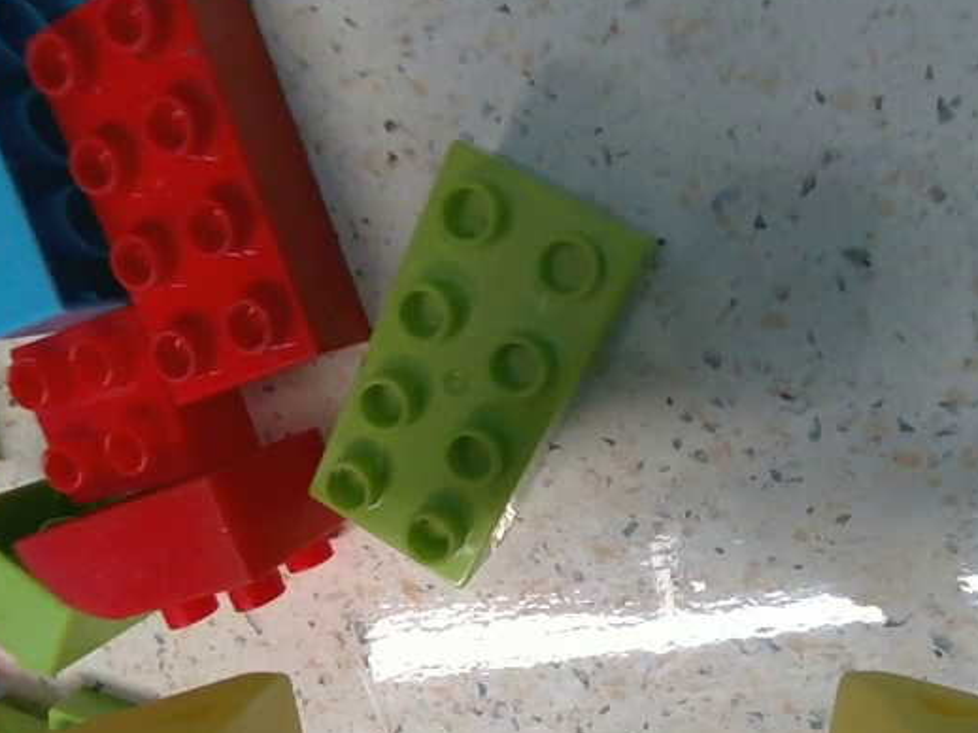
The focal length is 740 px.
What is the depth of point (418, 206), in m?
0.129
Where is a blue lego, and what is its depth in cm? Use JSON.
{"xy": [27, 252], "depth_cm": 11.5}
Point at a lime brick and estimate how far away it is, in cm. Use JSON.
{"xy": [514, 280], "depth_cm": 10.8}
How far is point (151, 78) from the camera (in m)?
0.115
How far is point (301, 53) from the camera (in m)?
0.128
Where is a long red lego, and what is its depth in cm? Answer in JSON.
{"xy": [168, 548], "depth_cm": 12.2}
